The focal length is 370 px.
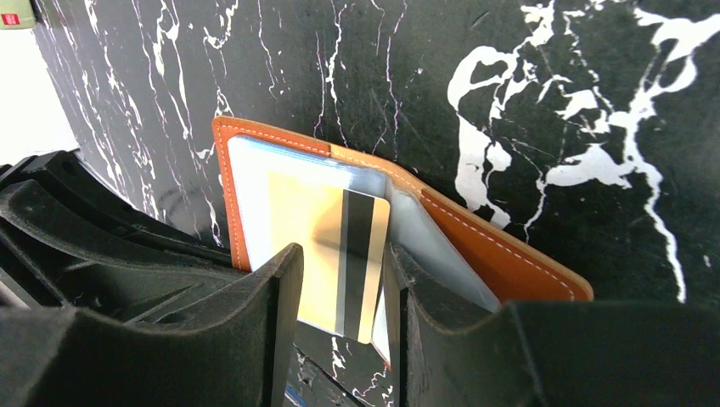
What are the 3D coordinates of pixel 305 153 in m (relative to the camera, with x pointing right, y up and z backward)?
(-0.022, 0.021, -0.144)

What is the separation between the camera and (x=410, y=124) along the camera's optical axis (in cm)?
12.5

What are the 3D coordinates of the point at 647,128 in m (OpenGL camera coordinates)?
(0.065, 0.018, -0.082)

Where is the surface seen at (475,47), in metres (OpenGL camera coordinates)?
(0.032, 0.044, -0.100)

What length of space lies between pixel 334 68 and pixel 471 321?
0.340 ft

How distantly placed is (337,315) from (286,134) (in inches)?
3.48

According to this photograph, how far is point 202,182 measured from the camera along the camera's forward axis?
0.266m

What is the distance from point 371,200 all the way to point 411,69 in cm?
4.7

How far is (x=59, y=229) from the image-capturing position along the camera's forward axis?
0.150 meters

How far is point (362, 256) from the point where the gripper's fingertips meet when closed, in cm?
0.9

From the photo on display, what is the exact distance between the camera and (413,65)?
0.377 ft

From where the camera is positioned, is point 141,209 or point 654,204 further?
point 141,209

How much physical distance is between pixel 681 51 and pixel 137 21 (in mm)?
276

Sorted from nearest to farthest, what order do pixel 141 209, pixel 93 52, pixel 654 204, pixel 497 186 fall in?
1. pixel 654 204
2. pixel 497 186
3. pixel 93 52
4. pixel 141 209

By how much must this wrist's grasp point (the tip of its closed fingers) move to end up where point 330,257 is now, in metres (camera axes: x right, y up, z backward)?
(-0.005, -0.004, -0.009)

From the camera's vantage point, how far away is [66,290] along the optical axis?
6.28 inches

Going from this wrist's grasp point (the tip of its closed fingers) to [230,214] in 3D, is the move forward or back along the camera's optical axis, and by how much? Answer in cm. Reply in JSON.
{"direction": "forward", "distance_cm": 3.1}

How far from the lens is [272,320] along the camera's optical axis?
0.094 metres

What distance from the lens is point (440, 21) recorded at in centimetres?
10.4

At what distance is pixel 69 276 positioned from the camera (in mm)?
162

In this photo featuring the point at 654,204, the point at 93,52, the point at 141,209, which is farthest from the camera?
the point at 141,209

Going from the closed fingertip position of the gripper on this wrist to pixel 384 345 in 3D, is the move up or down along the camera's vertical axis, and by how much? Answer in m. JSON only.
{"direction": "down", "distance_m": 0.047}

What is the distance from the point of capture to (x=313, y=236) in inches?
6.17

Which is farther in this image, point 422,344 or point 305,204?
point 305,204

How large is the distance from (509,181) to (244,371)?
87 millimetres

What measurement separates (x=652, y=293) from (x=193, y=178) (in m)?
0.273

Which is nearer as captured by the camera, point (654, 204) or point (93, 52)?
point (654, 204)
